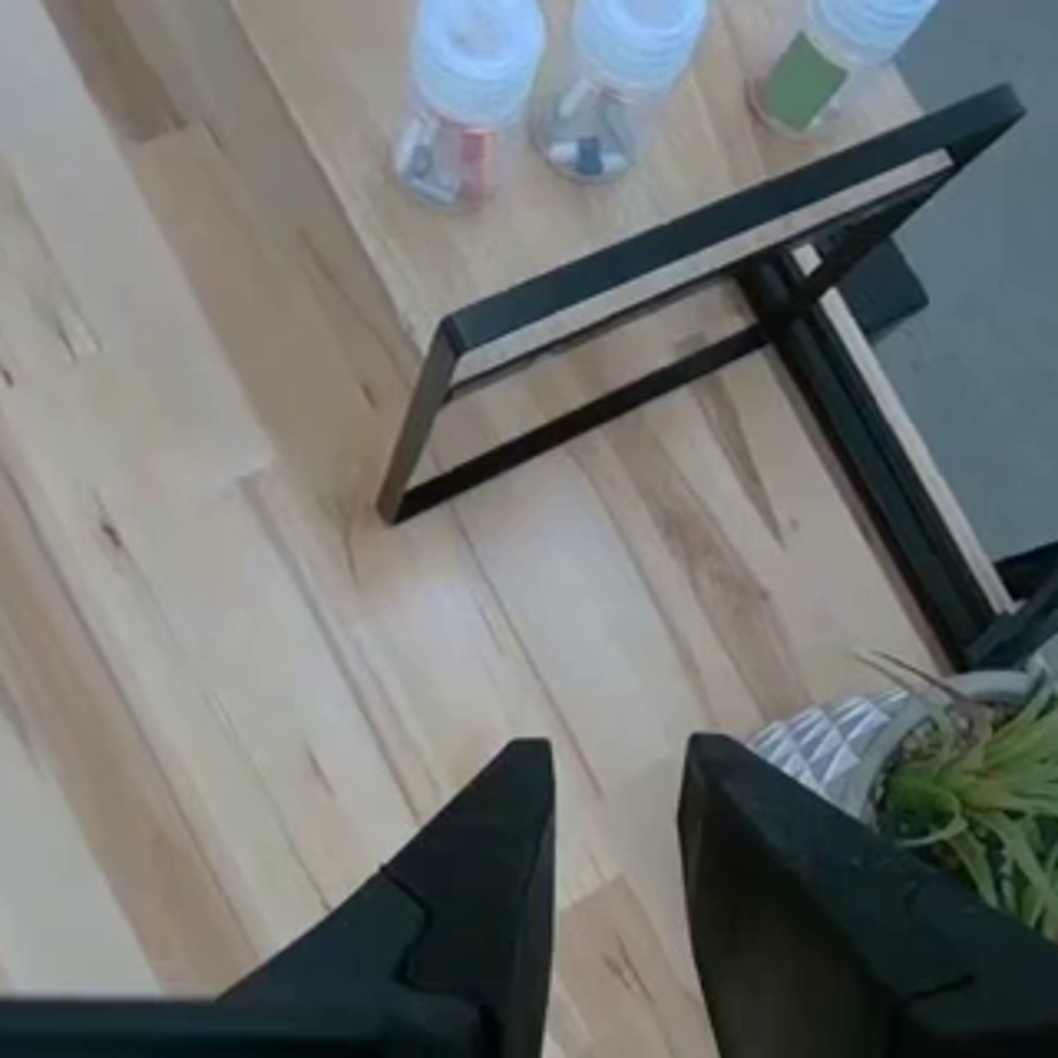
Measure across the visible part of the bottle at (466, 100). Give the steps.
Actual size ≈ 2.9 cm
Endpoints: (410, 91), (521, 109)
Apparent size = √((521 - 410)² + (109 - 91)²) = 112 px
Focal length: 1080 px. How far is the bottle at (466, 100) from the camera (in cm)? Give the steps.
Distance = focal length × actual size / apparent size = 1080 × 2.9 / 112 = 28.0 cm
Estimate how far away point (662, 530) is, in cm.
47.4
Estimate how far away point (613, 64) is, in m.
0.28
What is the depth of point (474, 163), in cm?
30.2
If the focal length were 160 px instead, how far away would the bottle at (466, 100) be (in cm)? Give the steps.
Distance = focal length × actual size / apparent size = 160 × 2.9 / 112 = 4.1 cm
